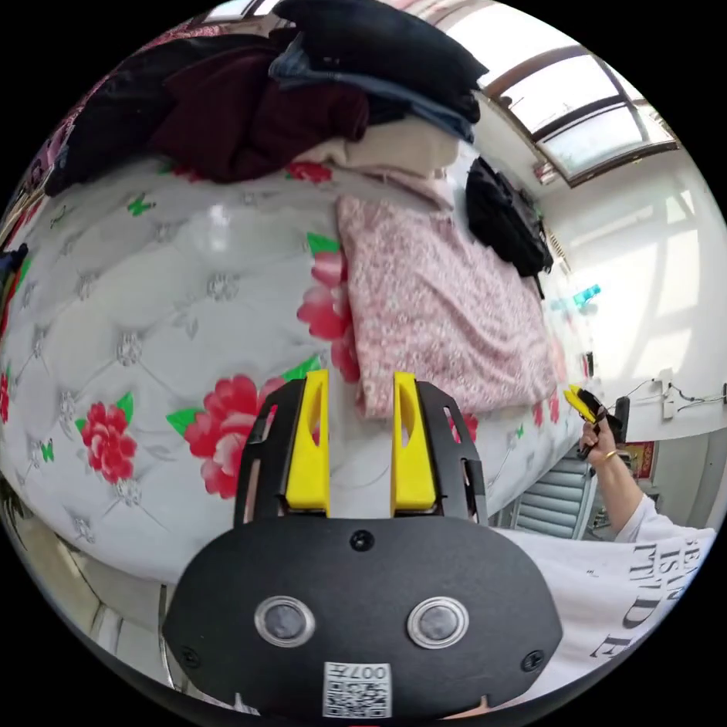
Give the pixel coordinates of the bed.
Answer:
(148, 304)

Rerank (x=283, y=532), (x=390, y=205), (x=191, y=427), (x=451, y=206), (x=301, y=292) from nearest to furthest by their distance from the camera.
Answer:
(x=283, y=532), (x=191, y=427), (x=301, y=292), (x=390, y=205), (x=451, y=206)

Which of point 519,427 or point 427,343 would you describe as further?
point 519,427

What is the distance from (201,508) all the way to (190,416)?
4.01 inches

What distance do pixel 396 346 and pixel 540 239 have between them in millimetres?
774

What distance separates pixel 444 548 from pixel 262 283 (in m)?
0.289

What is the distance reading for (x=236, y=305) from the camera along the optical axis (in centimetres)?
22.4

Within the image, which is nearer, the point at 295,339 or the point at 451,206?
the point at 295,339

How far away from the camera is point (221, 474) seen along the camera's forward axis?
18.2 cm

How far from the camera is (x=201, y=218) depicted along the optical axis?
0.217m

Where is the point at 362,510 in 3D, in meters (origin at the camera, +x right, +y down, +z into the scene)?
(-0.002, 0.182, 0.232)

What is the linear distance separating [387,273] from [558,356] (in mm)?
887

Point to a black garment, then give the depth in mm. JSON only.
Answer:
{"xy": [507, 219], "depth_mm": 439}

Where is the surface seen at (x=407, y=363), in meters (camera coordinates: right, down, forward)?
(0.059, -0.001, 0.282)

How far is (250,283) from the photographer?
0.773 ft

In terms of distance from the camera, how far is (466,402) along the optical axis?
30.7 centimetres

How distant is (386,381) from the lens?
268 millimetres

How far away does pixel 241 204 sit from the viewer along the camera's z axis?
0.248 meters

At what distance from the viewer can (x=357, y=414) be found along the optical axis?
10.21 inches

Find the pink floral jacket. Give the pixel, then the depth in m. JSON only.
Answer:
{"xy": [441, 304], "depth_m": 0.325}
